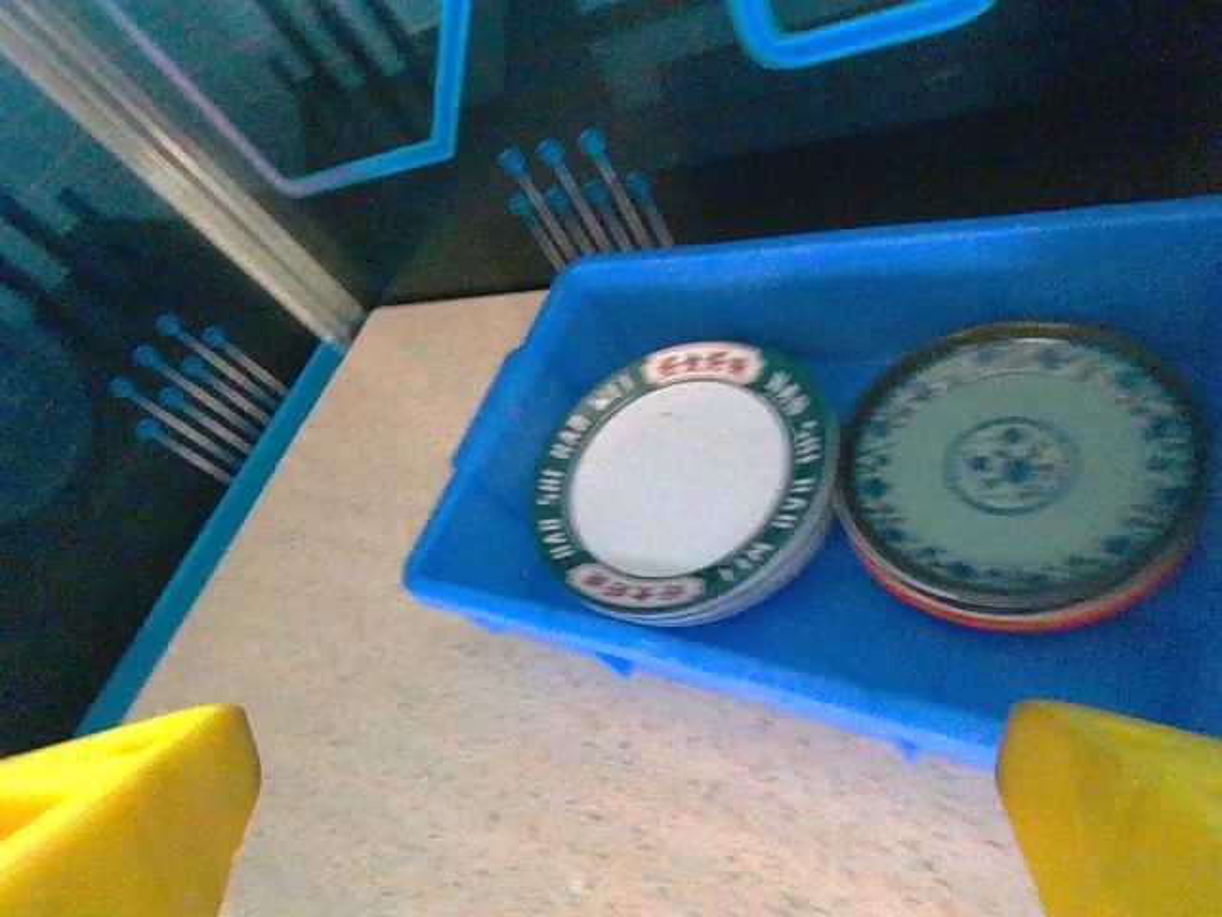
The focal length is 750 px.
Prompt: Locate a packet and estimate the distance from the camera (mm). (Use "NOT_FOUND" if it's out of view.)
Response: NOT_FOUND

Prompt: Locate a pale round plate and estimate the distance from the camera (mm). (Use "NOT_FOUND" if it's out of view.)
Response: x=1022, y=465, 344 millimetres

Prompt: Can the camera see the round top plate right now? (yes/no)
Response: Yes

